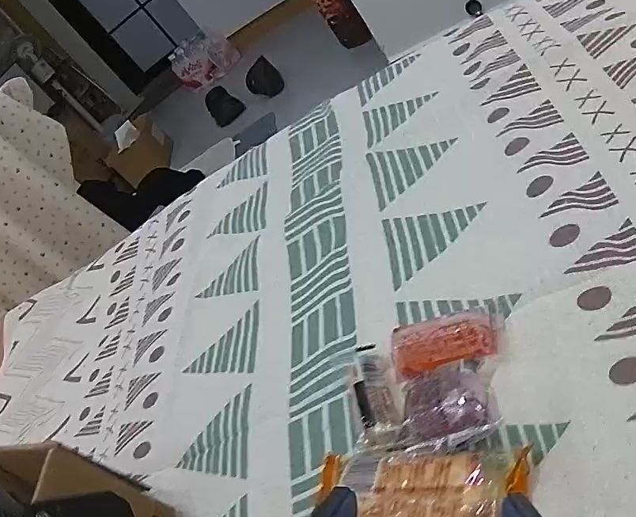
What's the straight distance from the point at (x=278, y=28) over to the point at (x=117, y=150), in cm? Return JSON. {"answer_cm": 92}
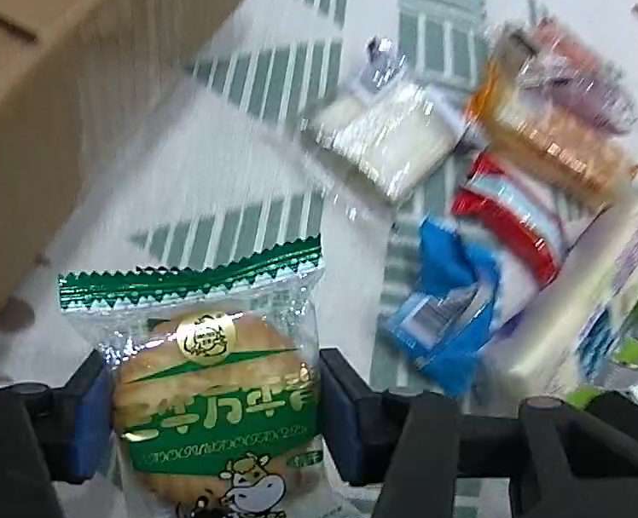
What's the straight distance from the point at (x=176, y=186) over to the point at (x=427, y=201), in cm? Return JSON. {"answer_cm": 11}
